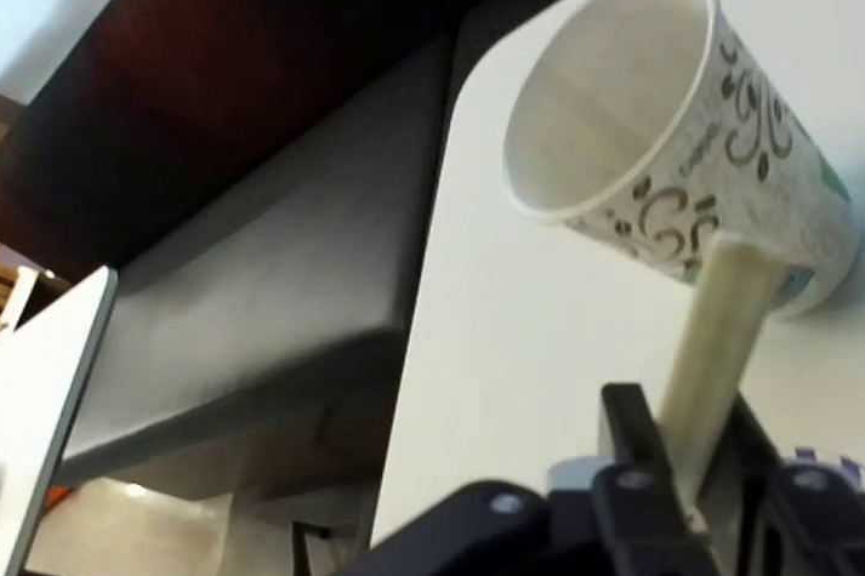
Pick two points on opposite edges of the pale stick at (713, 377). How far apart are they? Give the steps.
Actual size ≈ 1.1 cm
Edges: (674, 362), (738, 387)
Apparent size = √((738 - 674)² + (387 - 362)²) = 69 px
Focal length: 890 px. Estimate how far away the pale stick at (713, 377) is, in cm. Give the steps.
Distance from the camera = focal length × actual size / apparent size = 890 × 1.1 / 69 = 14.2 cm
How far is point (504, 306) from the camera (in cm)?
47.3
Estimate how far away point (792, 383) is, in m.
0.33
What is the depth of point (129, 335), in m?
1.84
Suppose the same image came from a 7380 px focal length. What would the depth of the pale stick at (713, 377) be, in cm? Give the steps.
Distance from the camera = focal length × actual size / apparent size = 7380 × 1.1 / 69 = 117.7 cm
